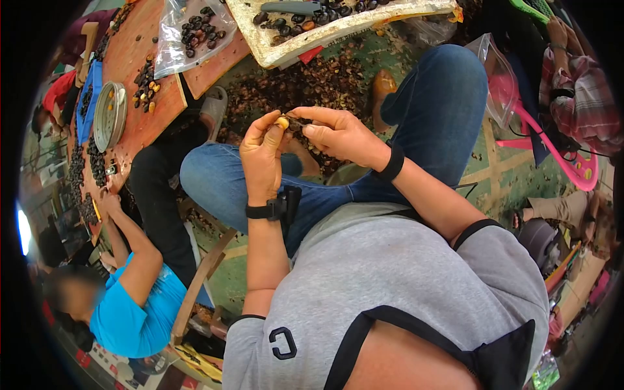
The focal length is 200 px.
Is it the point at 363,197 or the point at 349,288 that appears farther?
the point at 363,197

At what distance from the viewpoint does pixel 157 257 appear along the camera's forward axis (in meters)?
0.408

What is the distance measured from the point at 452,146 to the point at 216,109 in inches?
31.28

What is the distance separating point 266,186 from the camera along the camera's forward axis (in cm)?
29.6

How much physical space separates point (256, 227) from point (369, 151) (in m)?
0.217

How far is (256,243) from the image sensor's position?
0.323 m

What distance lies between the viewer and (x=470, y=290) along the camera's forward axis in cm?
14.4

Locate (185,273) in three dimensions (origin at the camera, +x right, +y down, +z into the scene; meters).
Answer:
(-0.472, 0.257, 0.517)

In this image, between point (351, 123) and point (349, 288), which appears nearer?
point (349, 288)

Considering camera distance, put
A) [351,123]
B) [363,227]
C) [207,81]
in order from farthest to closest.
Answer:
[207,81]
[363,227]
[351,123]

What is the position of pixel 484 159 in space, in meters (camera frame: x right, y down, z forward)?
(0.733, -0.171, 0.691)

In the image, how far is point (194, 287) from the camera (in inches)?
20.26

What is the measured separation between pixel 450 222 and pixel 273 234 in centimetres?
29.7

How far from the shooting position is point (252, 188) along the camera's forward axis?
0.294 meters

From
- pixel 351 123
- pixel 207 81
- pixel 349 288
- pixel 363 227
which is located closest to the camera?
pixel 349 288

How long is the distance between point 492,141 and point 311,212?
884mm

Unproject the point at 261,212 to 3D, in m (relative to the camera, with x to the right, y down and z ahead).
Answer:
(-0.103, 0.025, 0.312)

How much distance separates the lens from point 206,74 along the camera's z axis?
333mm

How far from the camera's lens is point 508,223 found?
0.649m

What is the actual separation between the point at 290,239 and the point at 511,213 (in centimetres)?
99.1

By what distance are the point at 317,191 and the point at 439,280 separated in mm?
307

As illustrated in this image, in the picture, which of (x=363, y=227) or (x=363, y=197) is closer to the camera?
(x=363, y=227)

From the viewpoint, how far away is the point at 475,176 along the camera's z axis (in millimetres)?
722
